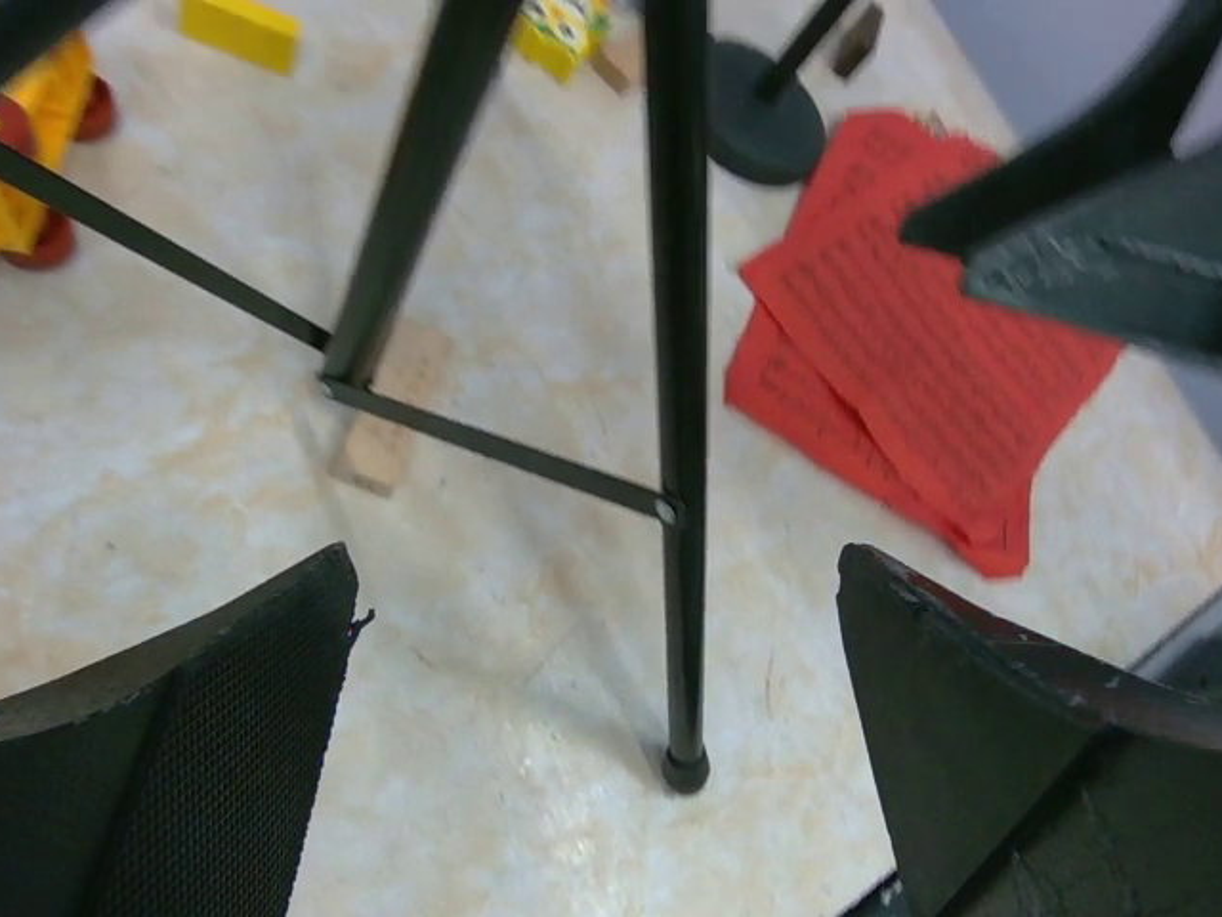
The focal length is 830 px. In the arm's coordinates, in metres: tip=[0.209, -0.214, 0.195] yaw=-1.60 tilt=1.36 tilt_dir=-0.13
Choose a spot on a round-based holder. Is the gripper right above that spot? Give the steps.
Round-based holder: at (768, 134)
Going straight down, the gripper lands at: (384, 718)
Gap right in the picture ≈ 0.186 m
Gap up in the picture ≈ 0.355 m
Picture right, in the arm's axes = (cos(yaw), sin(yaw)) = (cos(-1.60), sin(-1.60)) = (-0.029, -1.000)
Picture up, in the arm's axes = (-sin(yaw), cos(yaw)) = (1.000, -0.029)
Move = gap right × picture right + gap up × picture up = 0.186 × (-0.029, -1.000) + 0.355 × (1.000, -0.029) = (0.350, -0.196) m
Target = tip + move = (0.209, -0.214) + (0.350, -0.196) = (0.559, -0.410) m
Length of the move = √(0.350² + (-0.196)²) = 0.401 m
Lined up (within 0.02 m)? 0.401 ≥ 0.02, so no
